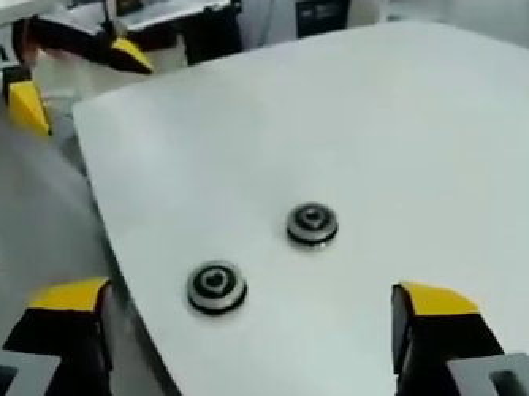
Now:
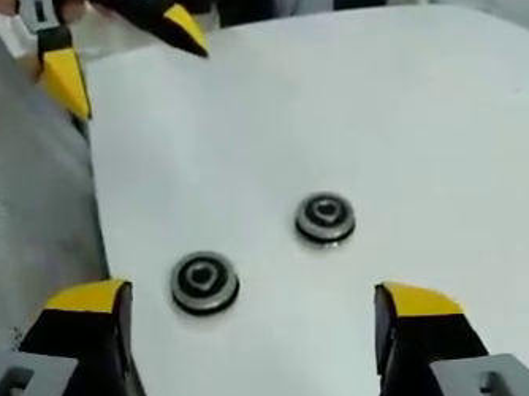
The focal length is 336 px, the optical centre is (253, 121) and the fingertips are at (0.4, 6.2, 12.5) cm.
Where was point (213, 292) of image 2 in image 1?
[225, 294]
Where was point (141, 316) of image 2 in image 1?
[161, 317]
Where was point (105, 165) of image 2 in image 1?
[107, 197]
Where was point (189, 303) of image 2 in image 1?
[204, 304]
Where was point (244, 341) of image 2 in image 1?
[256, 336]
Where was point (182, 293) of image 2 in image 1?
[199, 296]
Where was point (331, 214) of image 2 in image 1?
[317, 220]
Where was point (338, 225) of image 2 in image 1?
[323, 228]
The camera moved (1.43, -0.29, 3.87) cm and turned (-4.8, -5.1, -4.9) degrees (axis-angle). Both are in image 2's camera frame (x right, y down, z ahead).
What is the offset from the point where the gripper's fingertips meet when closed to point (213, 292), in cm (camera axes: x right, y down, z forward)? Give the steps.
Same point in image 1: (225, 294)
Lens distortion: large, but it mostly cancels out here
Corrected for the turn = (225, 294) rotated by (4.8, 5.1, 4.9) degrees = (243, 257)
Shift in y = 257 - 292 = -35 px
Pixels from centre = 257 - 121 = 136 px
Depth = (focal length × move down - pixels from centre × move ahead) / shift = (336 × (-0.29) - 136 × 3.87) / (-35) = (-97.44 - 526.32) / (-35) = -623.76 / (-35) = 17.8 cm
Right of the camera ≈ -2.4 cm
Down from the camera ≈ 10.0 cm
Offset = (right, down, depth) - fingertips = (-2.4, 10.0, 17.8) - (0.4, 6.2, 12.5) = (-2.8, 3.8, 5.3) cm
Between the fingers? no
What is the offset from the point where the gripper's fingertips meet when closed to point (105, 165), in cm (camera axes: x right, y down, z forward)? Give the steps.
Same point in image 1: (107, 197)
Lens distortion: too large to triangulate
Estimated depth ≈ 31.2 cm
Right of the camera ≈ -14.8 cm
Down from the camera ≈ 4.4 cm
Offset = (right, down, depth) - fingertips = (-14.8, 4.4, 31.2) - (0.4, 6.2, 12.5) = (-15.2, -1.8, 18.7) cm
Between the fingers? no
